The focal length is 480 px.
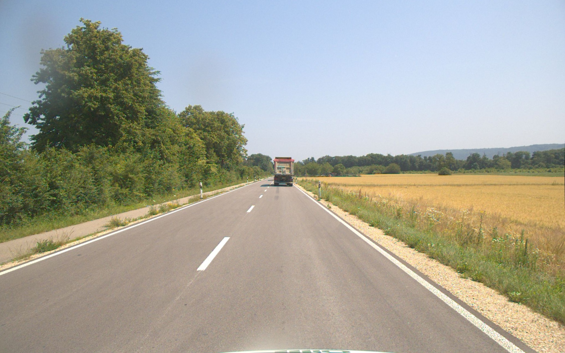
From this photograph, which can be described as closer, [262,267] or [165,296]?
[165,296]

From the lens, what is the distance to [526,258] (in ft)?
27.8

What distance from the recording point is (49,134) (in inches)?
1383

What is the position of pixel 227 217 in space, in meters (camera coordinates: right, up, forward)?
(-2.16, -1.52, 17.26)

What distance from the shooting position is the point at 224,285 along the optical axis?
6.64 meters

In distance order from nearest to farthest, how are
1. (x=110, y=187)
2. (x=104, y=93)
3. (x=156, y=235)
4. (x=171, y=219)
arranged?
(x=156, y=235) → (x=171, y=219) → (x=110, y=187) → (x=104, y=93)

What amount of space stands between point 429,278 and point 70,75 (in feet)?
97.5

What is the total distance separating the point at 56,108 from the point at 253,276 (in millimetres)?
31839

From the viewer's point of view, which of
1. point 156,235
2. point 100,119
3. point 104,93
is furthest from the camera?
point 100,119

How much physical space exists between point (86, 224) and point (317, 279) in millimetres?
14046

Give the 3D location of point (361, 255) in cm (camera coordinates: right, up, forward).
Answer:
(146, -152, 932)

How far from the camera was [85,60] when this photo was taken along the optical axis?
3338 cm

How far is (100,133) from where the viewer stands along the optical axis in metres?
33.7

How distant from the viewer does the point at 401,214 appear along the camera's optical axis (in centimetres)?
1800

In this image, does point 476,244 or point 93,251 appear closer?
point 93,251

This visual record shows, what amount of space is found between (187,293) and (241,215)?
37.7ft

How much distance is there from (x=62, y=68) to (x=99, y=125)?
4.65 meters

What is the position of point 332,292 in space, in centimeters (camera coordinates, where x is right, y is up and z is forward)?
(59, -150, 627)

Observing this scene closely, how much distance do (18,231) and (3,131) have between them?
12.3 ft

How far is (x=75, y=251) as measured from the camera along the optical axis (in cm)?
1030

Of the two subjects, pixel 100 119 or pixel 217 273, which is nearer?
pixel 217 273

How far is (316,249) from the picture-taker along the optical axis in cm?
997

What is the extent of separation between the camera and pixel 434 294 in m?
6.25
